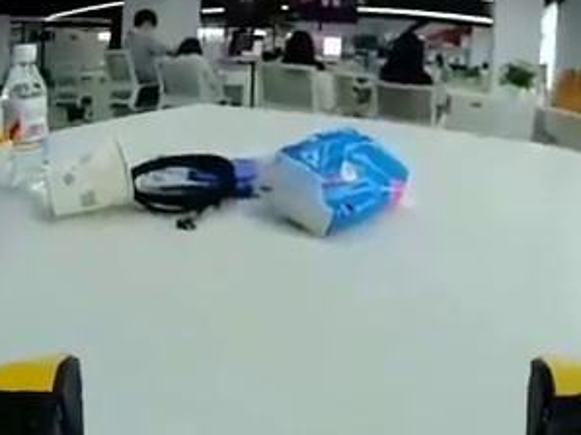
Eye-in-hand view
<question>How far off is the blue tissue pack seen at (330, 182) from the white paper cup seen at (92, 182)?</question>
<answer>23.0 cm</answer>
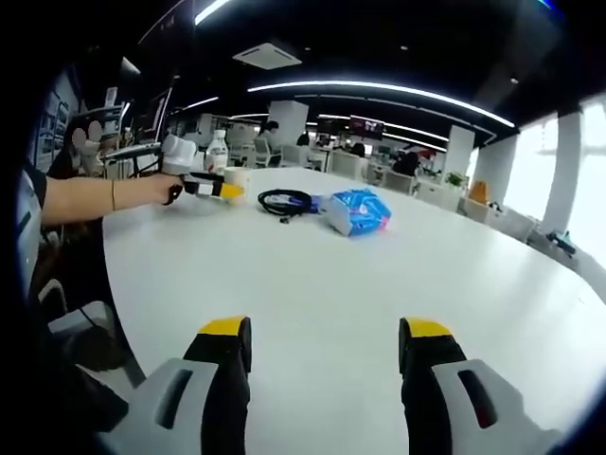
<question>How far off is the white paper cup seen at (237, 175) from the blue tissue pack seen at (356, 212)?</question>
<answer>28.0 cm</answer>
